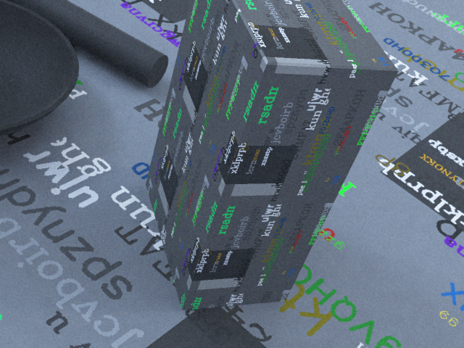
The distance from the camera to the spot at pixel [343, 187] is forty-seven centimetres.
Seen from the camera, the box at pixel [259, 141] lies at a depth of twenty-nine centimetres.
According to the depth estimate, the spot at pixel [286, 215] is thirty-three centimetres from the camera.
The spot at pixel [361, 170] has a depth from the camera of forty-eight centimetres.
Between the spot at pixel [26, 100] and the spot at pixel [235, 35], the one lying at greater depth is the spot at pixel [26, 100].
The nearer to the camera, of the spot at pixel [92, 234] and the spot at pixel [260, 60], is the spot at pixel [260, 60].
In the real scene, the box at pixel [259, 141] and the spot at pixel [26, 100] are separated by twenty-one centimetres, point to point.
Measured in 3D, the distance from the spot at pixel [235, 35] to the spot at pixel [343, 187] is twenty centimetres.
